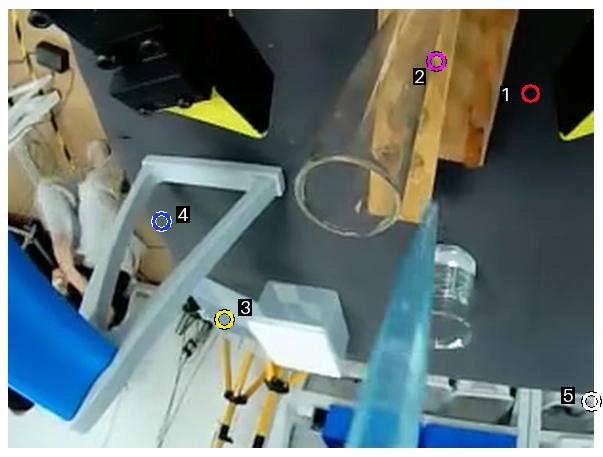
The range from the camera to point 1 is 231 mm.
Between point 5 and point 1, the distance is 1951 mm.
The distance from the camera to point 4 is 514 mm.
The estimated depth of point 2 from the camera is 164 mm.
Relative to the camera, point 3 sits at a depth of 612 mm.
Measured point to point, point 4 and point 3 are 189 mm apart.
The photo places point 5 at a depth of 1439 mm.
